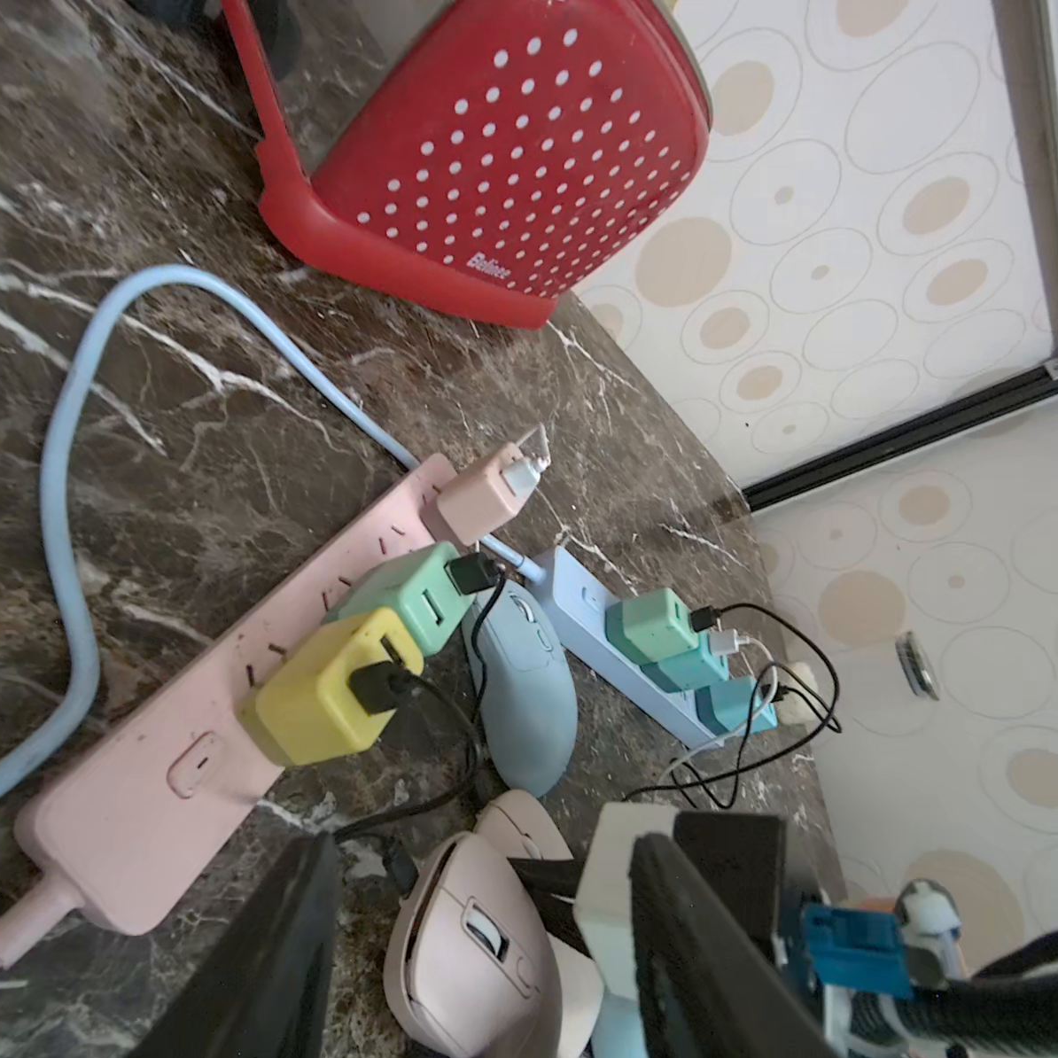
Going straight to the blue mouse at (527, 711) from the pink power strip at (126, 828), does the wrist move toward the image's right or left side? Right.
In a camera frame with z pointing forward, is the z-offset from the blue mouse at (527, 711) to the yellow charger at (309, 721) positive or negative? Negative.
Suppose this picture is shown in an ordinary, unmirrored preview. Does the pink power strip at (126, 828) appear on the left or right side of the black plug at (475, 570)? Left.
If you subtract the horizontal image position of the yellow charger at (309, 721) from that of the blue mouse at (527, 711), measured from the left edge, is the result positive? Yes.
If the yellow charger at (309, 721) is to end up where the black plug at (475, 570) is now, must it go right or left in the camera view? Right.
